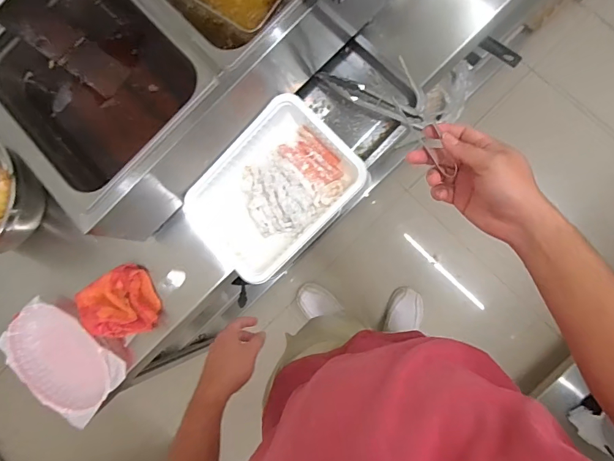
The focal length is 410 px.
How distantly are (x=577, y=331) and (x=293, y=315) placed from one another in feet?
3.77

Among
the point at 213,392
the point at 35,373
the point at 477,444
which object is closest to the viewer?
the point at 477,444

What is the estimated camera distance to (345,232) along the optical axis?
1568 mm

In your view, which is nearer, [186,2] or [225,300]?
[186,2]

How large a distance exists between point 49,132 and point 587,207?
5.930ft

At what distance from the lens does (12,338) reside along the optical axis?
720 millimetres

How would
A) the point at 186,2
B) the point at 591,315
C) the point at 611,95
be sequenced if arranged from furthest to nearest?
the point at 611,95 > the point at 186,2 > the point at 591,315

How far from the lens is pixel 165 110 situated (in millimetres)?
677

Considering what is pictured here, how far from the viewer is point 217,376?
0.54 meters

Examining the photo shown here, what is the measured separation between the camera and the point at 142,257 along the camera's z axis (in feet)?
3.14

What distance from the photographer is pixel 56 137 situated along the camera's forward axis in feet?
2.14

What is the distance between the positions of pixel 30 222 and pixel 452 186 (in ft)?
2.28

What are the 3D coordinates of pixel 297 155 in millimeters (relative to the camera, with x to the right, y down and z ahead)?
(-16, -123, 673)

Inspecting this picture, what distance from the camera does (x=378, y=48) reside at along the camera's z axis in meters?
0.70

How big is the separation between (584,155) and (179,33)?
1.60 metres

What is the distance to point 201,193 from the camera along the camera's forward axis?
677 mm

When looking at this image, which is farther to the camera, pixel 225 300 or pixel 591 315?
pixel 225 300

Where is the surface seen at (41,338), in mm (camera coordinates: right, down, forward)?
(-476, 192, 736)

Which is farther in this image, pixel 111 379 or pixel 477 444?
pixel 111 379

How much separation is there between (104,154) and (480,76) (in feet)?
3.52

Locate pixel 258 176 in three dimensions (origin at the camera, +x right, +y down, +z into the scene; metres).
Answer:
(-0.082, -0.090, 0.689)

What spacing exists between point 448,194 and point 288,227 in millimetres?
290

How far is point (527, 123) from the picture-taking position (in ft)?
5.36
